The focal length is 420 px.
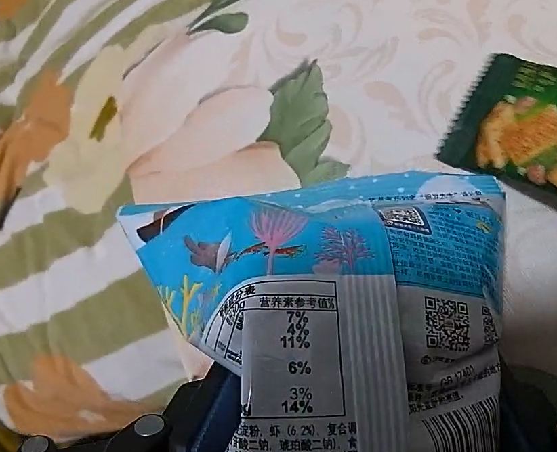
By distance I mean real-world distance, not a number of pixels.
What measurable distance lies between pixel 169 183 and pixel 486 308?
0.146m

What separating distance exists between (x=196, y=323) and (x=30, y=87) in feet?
2.705

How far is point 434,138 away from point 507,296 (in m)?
0.061

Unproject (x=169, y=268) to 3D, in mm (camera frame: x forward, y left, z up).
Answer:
(103, 28, -10)

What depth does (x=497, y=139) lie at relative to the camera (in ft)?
0.404

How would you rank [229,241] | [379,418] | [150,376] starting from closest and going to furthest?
[379,418] < [229,241] < [150,376]

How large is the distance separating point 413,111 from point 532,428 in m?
0.117

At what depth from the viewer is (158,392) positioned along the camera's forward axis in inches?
18.36

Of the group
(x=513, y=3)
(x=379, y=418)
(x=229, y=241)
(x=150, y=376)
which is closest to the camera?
(x=379, y=418)

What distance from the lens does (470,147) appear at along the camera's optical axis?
130 mm

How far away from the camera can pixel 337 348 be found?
0.072m

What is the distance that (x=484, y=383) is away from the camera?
0.075m

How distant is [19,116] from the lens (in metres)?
0.685

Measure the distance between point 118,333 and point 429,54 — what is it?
17.28 inches

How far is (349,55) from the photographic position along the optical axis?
166 millimetres

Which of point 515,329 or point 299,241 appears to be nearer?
point 299,241

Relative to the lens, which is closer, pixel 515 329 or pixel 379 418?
pixel 379 418

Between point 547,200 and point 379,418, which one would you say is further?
point 547,200

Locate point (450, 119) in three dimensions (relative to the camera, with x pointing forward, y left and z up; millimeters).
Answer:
(139, -61, 40)

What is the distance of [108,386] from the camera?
1.544 feet

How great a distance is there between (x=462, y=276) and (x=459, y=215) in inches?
0.74

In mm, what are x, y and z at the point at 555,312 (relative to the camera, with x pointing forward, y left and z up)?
(107, -85, -27)

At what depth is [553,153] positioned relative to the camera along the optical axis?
0.353ft
